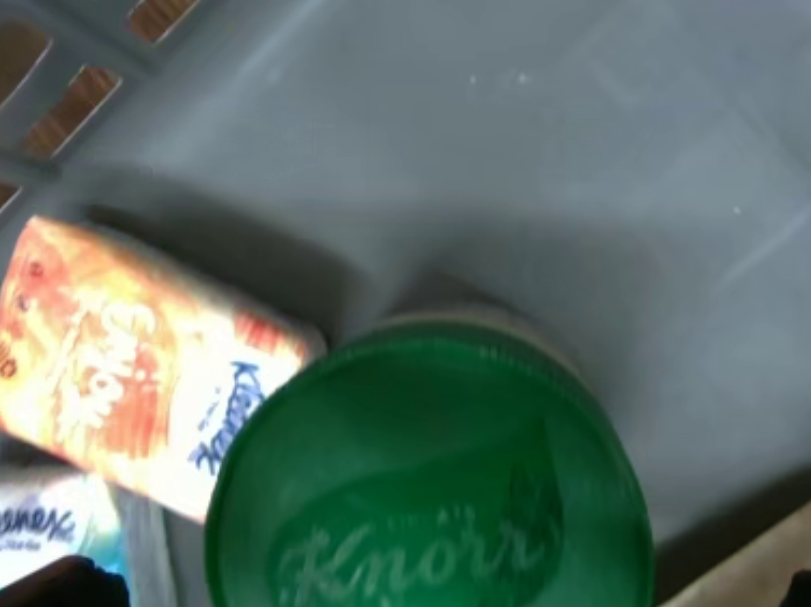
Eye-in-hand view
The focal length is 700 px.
Q1. Estimate how much forward motion is left before the fingertips draw even with the green-lidded jar.
A1. about 0.3 inches

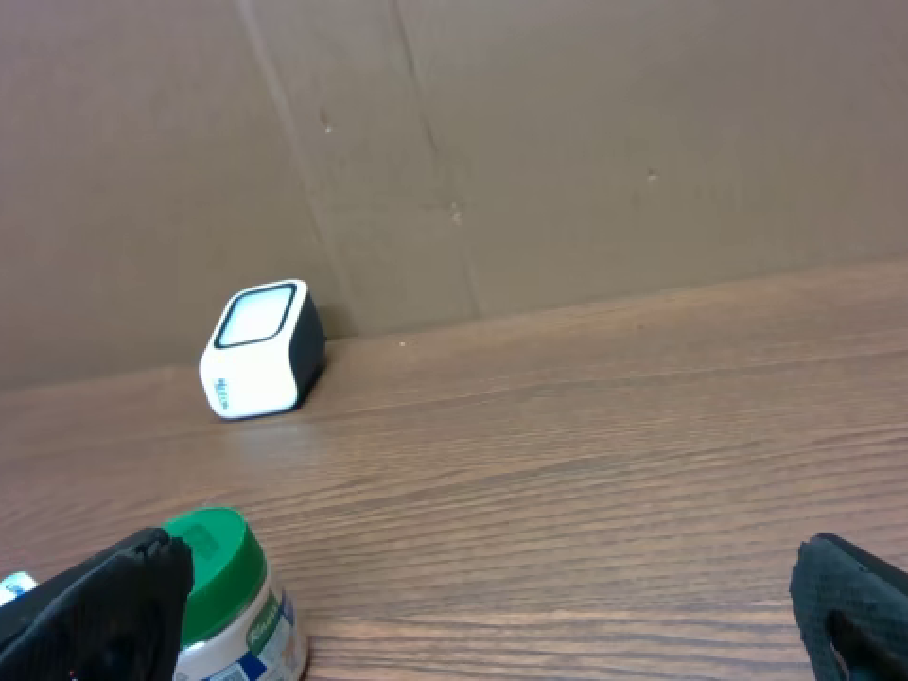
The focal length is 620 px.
Q2. Estimate how much forward motion is left before the fingertips draw even with the green-lidded jar.
A2. about 4.4 inches

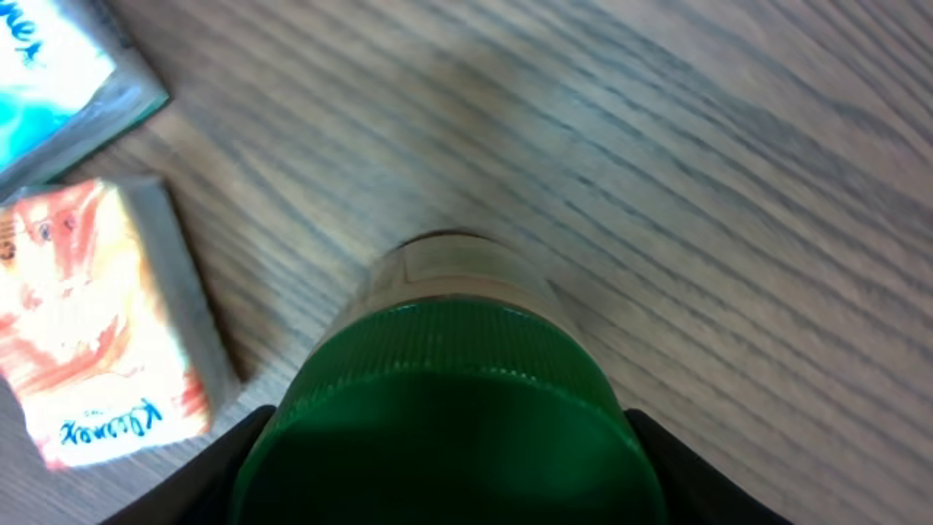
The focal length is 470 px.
Q3. Estimate how much forward motion is left before the fingertips draw even with the orange snack packet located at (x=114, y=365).
A3. about 1.2 inches

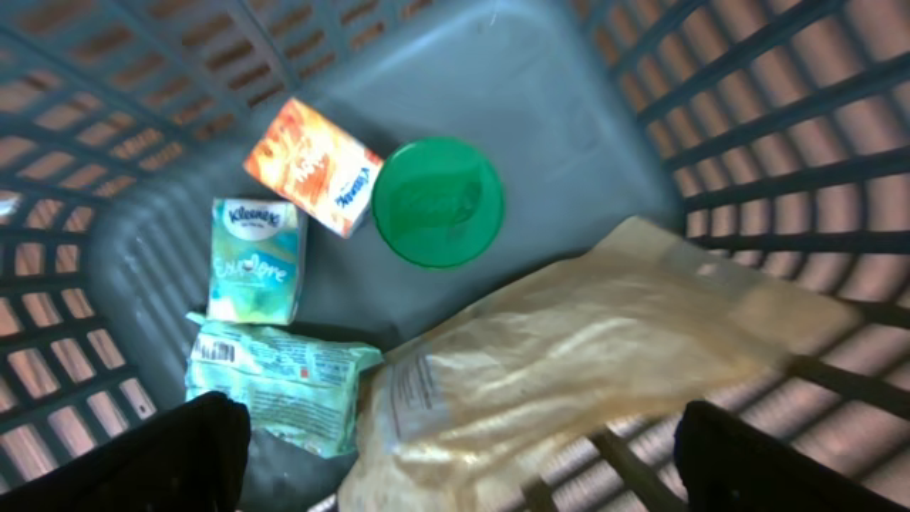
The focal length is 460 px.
Q4. Estimate how much forward motion is left before the fingertips draw even with the orange-and-white packet.
A4. about 8.1 inches

